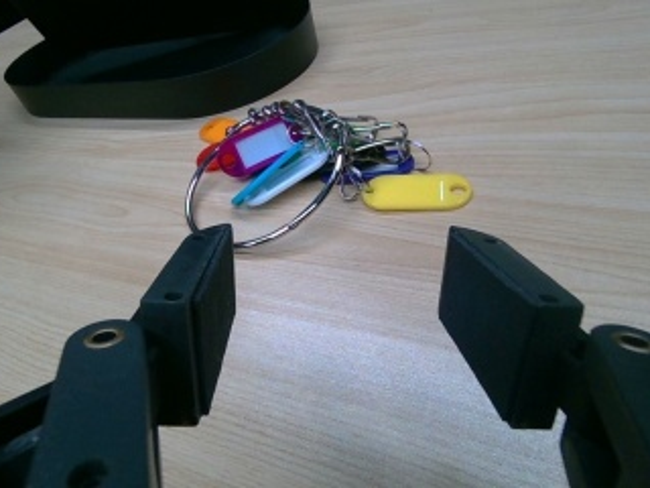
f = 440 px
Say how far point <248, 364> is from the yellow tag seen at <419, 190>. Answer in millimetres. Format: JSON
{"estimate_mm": 106}

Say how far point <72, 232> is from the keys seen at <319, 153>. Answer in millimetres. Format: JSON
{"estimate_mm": 145}

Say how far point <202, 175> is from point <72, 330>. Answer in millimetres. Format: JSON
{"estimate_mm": 107}

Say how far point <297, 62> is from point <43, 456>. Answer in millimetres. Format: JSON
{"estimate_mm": 304}

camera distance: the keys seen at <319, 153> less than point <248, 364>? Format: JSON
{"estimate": false}

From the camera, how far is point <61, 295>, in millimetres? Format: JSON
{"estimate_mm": 204}

